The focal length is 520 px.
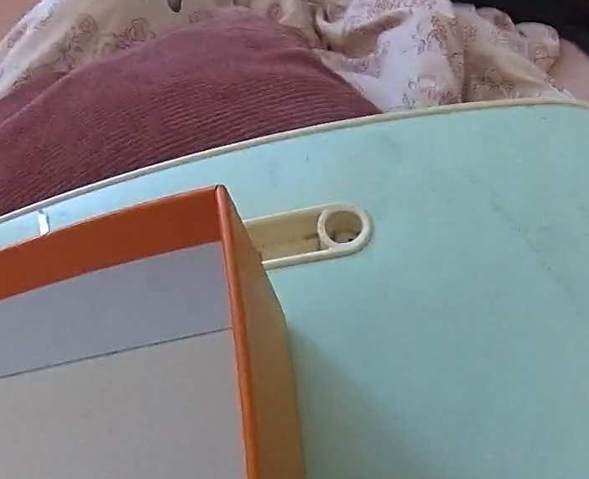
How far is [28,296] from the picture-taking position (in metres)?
0.140

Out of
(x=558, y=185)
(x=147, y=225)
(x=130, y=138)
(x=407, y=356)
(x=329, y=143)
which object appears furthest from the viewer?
(x=130, y=138)

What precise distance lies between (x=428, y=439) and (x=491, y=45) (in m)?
0.401

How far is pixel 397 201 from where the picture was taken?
0.188m

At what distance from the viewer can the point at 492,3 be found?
1.662 feet

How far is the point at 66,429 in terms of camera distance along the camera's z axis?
0.503ft

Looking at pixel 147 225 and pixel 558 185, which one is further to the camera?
pixel 558 185

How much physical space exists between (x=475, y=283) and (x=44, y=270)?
0.132 metres

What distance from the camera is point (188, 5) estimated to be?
1.581 ft

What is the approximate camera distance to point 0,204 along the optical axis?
25.6 centimetres

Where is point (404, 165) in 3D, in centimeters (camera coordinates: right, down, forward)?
(4.3, -2.9, 19.7)

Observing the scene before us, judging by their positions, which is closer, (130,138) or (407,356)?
(407,356)

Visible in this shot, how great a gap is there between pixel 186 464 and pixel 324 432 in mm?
42

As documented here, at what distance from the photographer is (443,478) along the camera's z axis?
130 millimetres

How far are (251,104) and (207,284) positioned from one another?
140mm

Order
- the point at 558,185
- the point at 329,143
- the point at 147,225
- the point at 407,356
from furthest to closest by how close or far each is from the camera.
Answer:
the point at 329,143
the point at 558,185
the point at 407,356
the point at 147,225

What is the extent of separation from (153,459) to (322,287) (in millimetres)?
78

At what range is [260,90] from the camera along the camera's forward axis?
26.5cm

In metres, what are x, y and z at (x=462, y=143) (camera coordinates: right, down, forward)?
(0.067, -0.041, 0.199)

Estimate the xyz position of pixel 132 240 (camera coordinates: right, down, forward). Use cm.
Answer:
(-4.2, -0.1, 13.1)

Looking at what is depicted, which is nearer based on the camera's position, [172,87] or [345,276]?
[345,276]

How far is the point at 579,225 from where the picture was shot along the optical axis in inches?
6.67

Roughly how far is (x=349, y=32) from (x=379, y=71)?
0.257 feet
